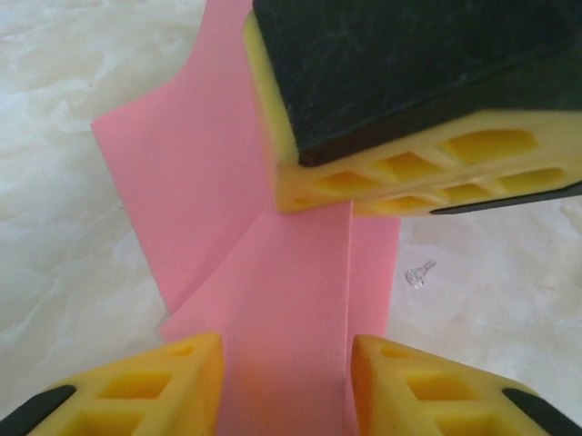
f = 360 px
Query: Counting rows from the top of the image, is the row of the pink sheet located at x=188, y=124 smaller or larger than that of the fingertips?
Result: The row number is smaller for the pink sheet located at x=188, y=124.
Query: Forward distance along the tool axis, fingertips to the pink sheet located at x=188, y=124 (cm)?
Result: Something like 8.2 centimeters.
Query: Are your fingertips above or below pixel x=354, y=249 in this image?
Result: In the image, the fingertips are below pixel x=354, y=249.
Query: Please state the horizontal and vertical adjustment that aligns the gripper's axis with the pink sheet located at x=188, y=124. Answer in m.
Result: Move the gripper 0.042 meters left and 0.043 meters up.
